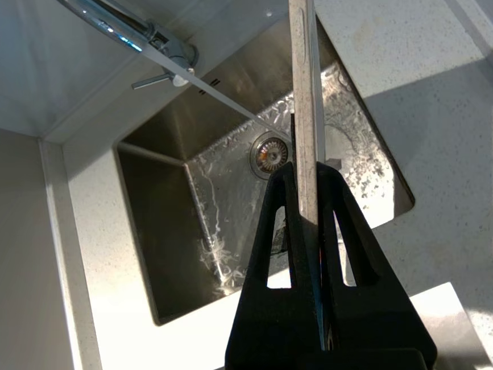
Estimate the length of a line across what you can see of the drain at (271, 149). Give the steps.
Actual size ≈ 10.8 cm
Opposite edges: (252, 168), (282, 140)
Size in the image = sqrt((282 - 252)^2 + (168 - 140)^2) = 41 px
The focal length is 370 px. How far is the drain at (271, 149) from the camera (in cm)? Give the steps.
Depth = focal length * actual size / size in the image = 370 * 10.8 / 41 = 97.5 cm
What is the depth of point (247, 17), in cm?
73.1
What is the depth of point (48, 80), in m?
0.76
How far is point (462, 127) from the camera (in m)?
0.48
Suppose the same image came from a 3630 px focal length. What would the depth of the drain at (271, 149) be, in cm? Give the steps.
Depth = focal length * actual size / size in the image = 3630 * 10.8 / 41 = 956.2 cm
